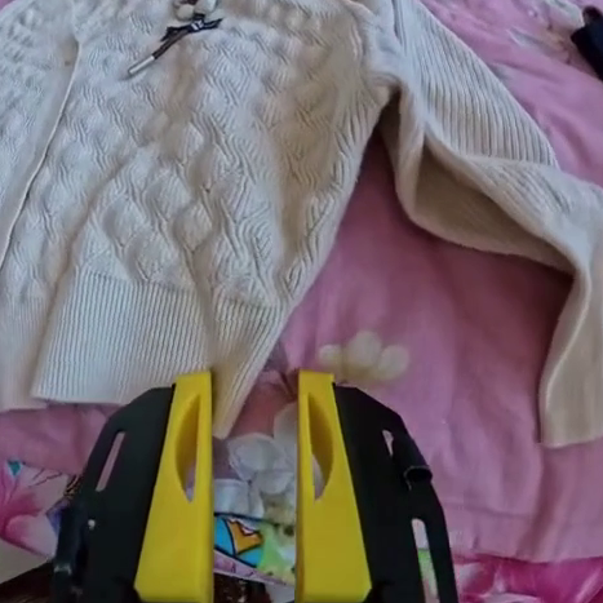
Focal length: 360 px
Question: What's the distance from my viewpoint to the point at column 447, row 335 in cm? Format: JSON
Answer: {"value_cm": 18.1}

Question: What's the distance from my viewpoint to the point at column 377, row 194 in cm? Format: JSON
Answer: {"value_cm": 20.3}

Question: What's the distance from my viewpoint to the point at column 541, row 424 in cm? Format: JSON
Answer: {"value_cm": 16.6}

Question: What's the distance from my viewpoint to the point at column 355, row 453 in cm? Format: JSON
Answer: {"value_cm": 8.2}

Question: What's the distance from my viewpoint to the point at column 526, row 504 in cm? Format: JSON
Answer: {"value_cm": 15.8}

